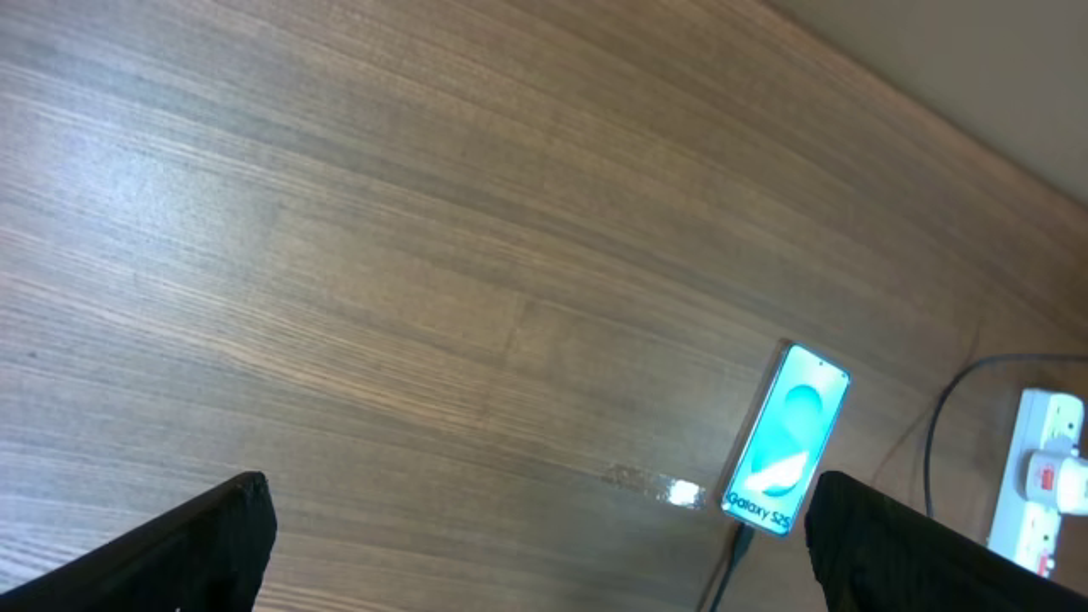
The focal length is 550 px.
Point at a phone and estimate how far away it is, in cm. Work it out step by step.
Location: (810, 383)
Edge pixels: (751, 525), (821, 357)
Size in the image = sqrt((821 - 751)^2 + (525 - 357)^2) = 182 px
True size: about 14.6 cm
Depth = focal length * true size / size in the image = 550 * 14.6 / 182 = 44.1 cm
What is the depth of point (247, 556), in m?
0.087
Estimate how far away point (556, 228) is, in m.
0.386
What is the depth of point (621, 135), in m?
0.398
